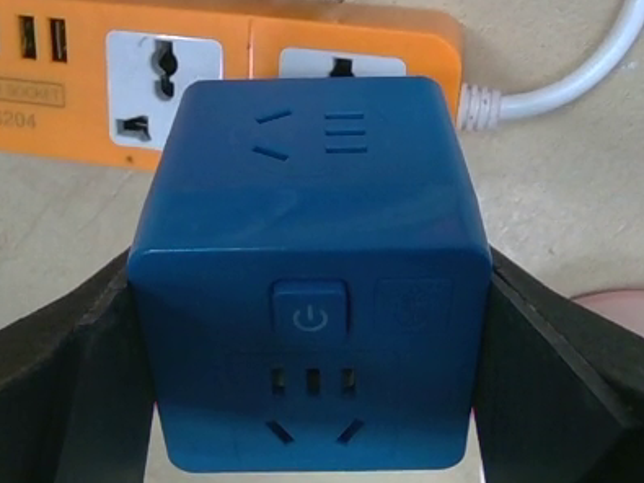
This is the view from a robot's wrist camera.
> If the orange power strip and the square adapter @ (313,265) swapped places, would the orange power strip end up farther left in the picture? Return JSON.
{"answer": "no"}
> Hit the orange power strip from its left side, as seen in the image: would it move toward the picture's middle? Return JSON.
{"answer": "yes"}
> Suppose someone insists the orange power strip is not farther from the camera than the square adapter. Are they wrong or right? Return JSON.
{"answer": "wrong"}
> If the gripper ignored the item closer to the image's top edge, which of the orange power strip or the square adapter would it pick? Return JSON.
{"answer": "the square adapter"}
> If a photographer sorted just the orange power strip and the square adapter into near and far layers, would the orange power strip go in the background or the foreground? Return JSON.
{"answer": "the background"}
